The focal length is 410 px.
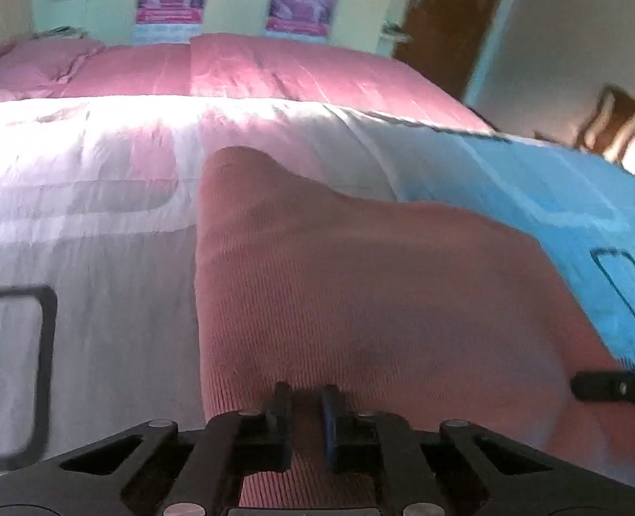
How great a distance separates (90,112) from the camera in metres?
0.343

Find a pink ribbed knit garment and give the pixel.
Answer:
(359, 291)

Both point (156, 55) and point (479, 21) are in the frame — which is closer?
point (156, 55)

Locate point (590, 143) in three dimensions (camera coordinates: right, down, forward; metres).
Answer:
(1.949, -0.868, 2.388)

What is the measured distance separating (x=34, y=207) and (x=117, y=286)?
11.3 cm

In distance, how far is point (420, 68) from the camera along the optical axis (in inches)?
121.87

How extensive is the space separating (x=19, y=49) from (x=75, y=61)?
382mm

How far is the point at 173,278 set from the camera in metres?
0.230

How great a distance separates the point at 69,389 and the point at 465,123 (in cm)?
147.9

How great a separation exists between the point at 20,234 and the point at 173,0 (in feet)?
7.291

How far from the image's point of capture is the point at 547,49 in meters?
2.574

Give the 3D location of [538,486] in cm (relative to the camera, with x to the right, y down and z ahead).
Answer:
(4.4, 4.3, 6.2)

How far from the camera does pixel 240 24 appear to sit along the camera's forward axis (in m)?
2.084

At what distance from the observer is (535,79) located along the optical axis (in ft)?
9.080

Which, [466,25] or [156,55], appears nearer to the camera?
[156,55]

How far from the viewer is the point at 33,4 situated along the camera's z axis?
1.493 meters

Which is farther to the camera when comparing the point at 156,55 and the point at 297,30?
the point at 297,30

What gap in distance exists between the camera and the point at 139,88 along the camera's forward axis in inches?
44.39
